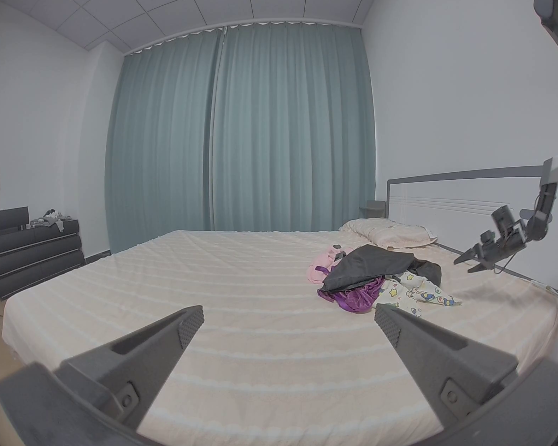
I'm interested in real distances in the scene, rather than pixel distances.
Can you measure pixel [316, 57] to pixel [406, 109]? ~122.4 cm
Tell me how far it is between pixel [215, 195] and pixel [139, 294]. ~142.3 cm
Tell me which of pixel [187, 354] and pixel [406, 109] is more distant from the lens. pixel [406, 109]
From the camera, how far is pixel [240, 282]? ~64.0 cm
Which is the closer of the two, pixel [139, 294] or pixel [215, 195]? pixel [139, 294]
